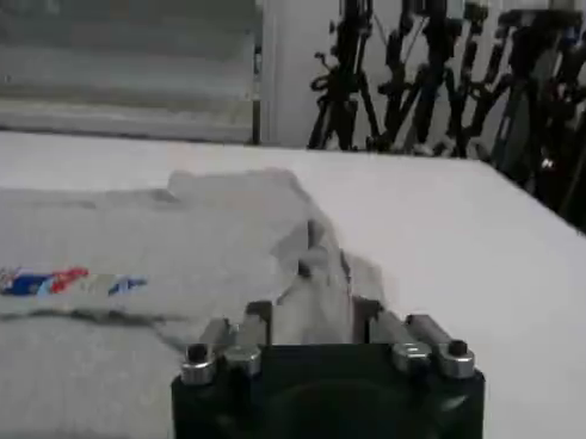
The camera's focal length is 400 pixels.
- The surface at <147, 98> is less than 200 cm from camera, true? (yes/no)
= yes
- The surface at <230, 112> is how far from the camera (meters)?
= 1.200
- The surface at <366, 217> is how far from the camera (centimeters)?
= 49.1
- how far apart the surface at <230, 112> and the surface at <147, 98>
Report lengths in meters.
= 0.286
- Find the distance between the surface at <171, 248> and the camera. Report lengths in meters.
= 0.389
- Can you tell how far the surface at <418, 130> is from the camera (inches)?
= 47.8
